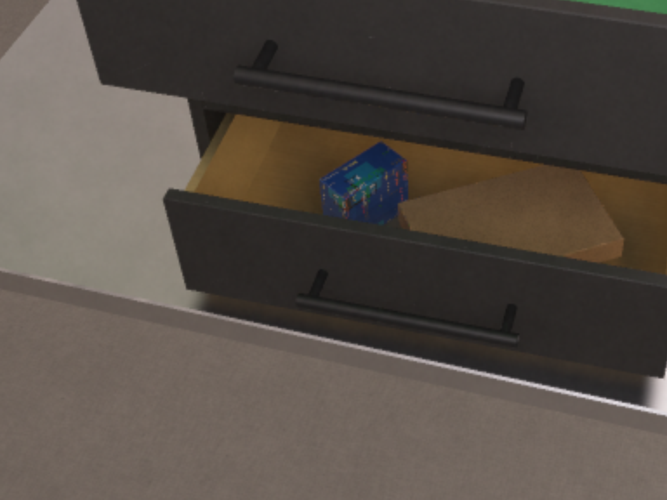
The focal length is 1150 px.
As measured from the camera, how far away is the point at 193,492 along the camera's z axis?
1922 mm

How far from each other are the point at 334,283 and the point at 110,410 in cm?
124.2

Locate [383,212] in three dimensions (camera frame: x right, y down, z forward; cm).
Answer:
(4.2, -3.1, 97.1)

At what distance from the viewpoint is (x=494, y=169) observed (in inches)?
40.13

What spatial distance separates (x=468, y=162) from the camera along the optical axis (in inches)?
40.46

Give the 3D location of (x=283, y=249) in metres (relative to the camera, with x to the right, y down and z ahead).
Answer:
(-0.037, -0.001, 0.877)

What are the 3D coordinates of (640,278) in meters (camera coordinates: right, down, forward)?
(0.213, 0.020, 0.788)

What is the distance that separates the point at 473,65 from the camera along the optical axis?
64.6 cm

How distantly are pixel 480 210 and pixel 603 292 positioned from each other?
176 mm

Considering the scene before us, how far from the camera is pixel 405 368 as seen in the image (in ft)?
3.014

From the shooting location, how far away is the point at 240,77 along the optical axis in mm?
660

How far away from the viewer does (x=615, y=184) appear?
99.6cm

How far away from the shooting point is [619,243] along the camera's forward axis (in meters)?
0.926

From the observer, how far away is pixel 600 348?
852 millimetres
